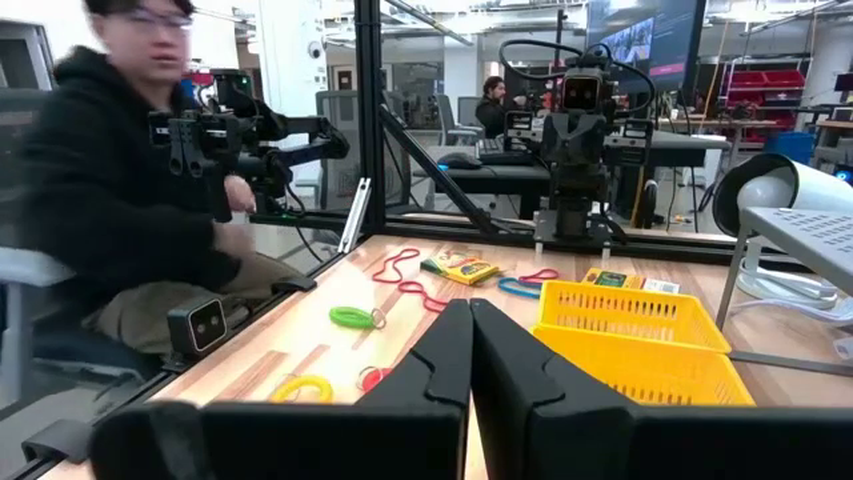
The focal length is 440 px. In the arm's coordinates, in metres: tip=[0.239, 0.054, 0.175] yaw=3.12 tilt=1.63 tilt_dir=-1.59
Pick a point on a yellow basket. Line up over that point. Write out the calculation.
Yellow basket: at (649, 315)
Spot straight below the gripper: below the picture
Offset right in the picture ~ 0.222 m
Offset up in the picture ~ 0.312 m
Picture right, in the arm's axes = (cos(yaw), sin(yaw)) = (cos(3.12), sin(3.12)) = (-1.000, 0.022)
Picture up, in the arm's axes = (-sin(yaw), cos(yaw)) = (-0.022, -1.000)
Move = offset right * picture right + offset up * picture up = 0.222 * (-1.000, 0.022) + 0.312 * (-0.022, -1.000) = (-0.229, -0.307) m
New position = tip + move = (0.239, 0.054) + (-0.229, -0.307) = (0.010, -0.253) m
Distance to move = sqrt((-0.229)**2 + (-0.307)**2) = 0.383 m
Lined up already (within 0.02 m)? 0.383 >= 0.02, so no
